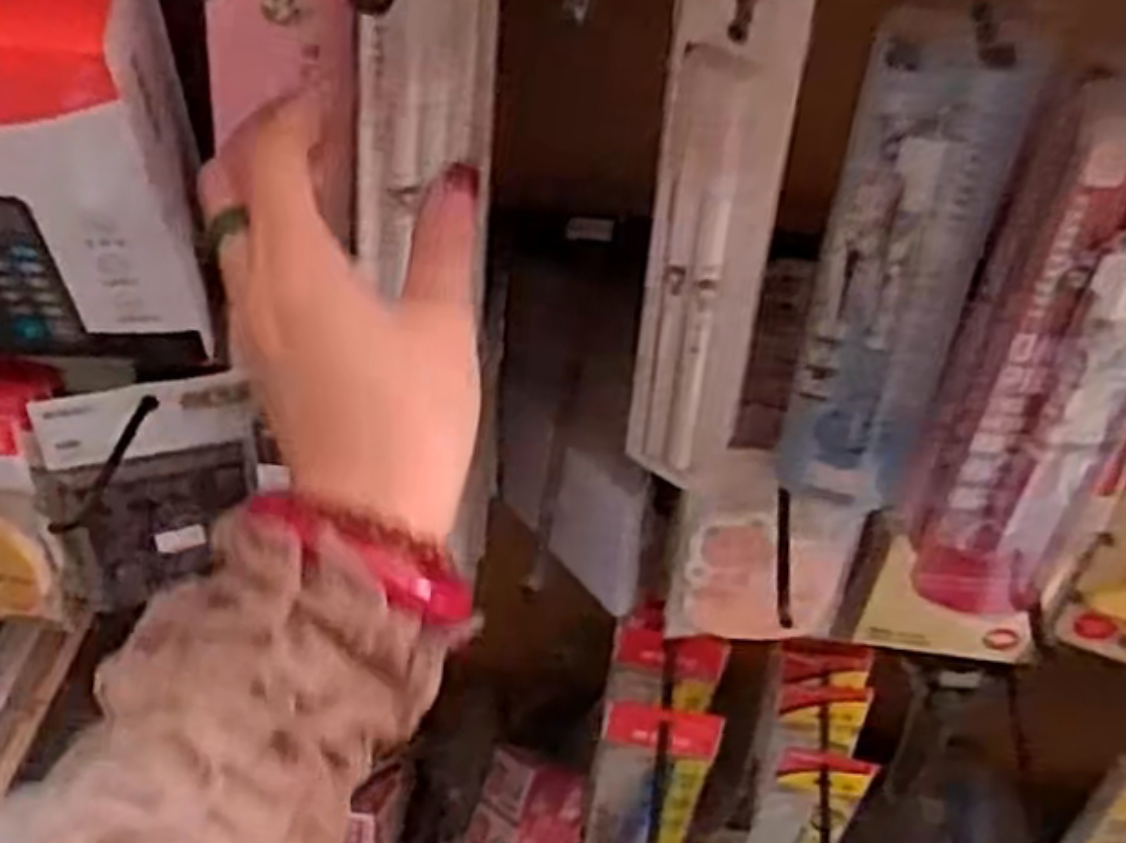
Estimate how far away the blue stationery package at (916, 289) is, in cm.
41.7
